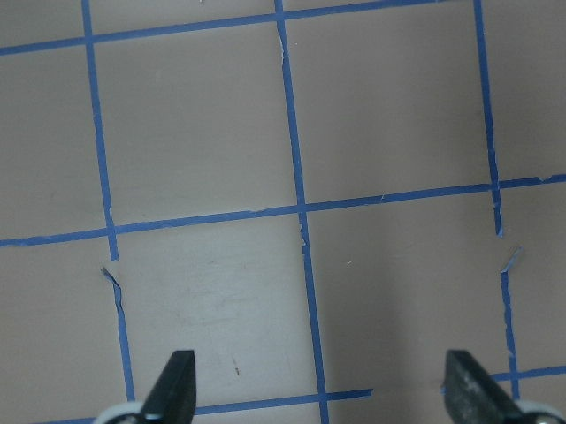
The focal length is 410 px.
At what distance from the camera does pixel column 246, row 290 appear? ~51.6 cm.
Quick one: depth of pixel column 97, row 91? ~51.4 cm.
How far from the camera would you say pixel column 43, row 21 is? ~51.2 cm.
